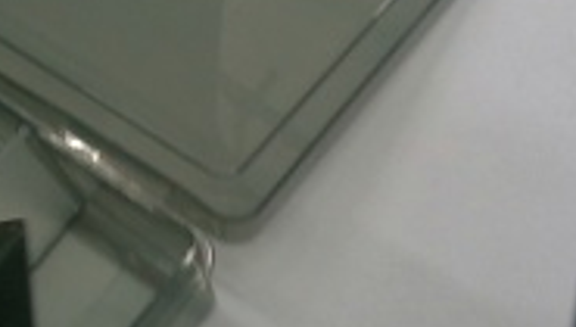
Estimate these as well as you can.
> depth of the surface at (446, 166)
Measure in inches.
Roughly 7.3 inches from the viewpoint.
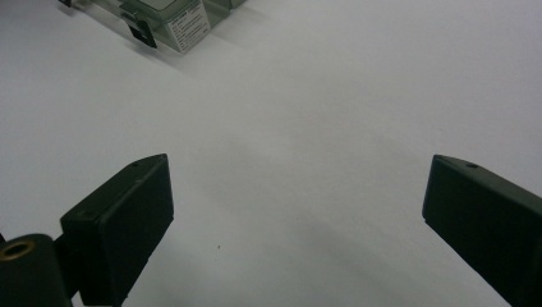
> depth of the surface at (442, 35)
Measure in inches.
Roughly 8.4 inches from the viewpoint.
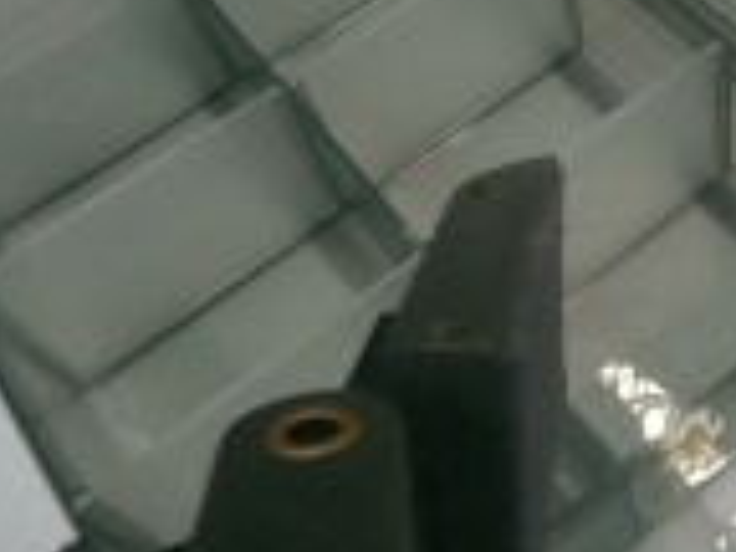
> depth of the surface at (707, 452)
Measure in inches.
Roughly 6.1 inches from the viewpoint.
